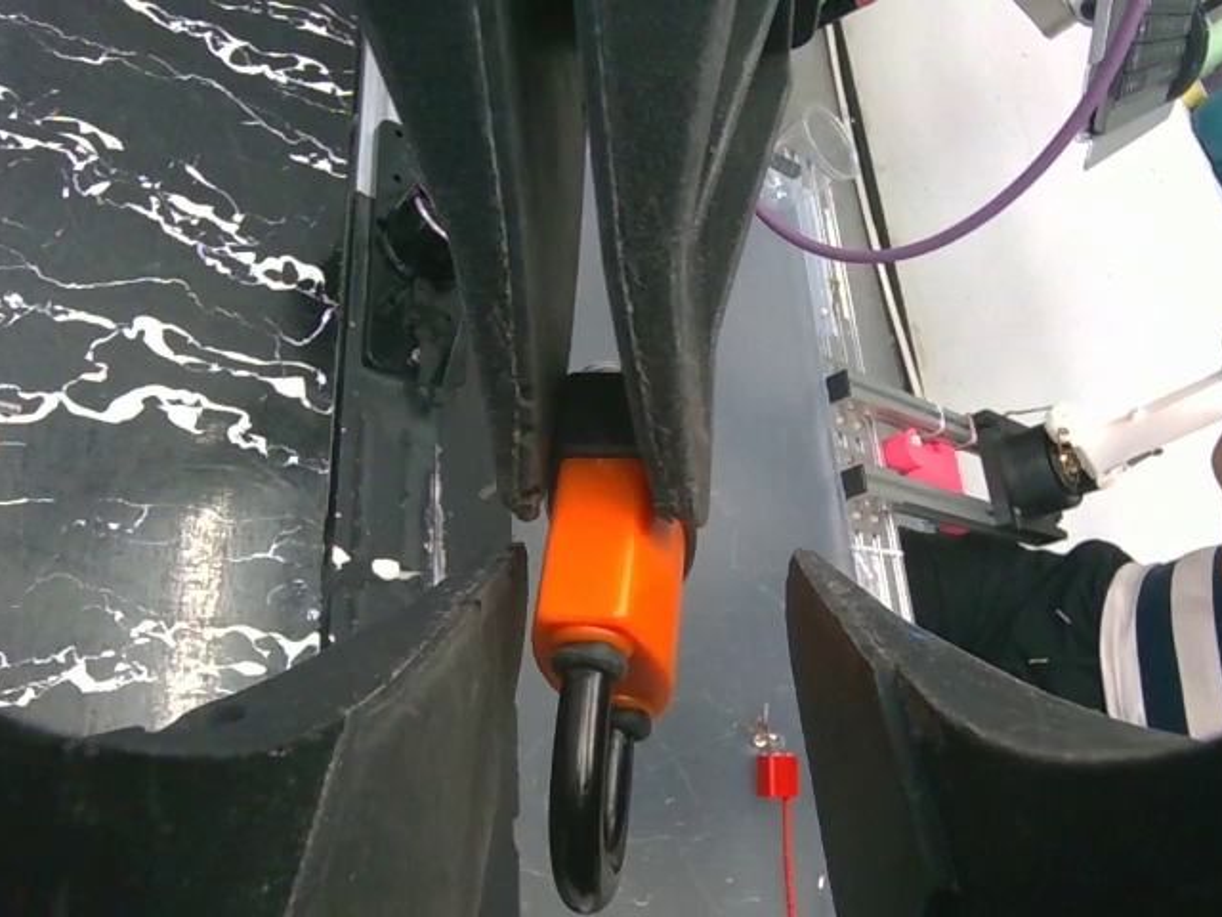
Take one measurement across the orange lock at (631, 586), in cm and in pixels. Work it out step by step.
Real span: about 2.0 cm
Edges: (543, 574), (681, 593)
Apparent span = sqrt((681 - 543)^2 + (593 - 574)^2) = 139 px
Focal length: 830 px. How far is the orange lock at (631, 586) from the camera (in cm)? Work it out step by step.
Distance from the camera = focal length * real span / apparent span = 830 * 2.0 / 139 = 11.9 cm
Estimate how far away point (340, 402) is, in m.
0.507
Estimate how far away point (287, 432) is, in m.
0.476
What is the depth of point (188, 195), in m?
0.482
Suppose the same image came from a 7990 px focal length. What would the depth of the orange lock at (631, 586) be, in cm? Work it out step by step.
Distance from the camera = focal length * real span / apparent span = 7990 * 2.0 / 139 = 115.0 cm
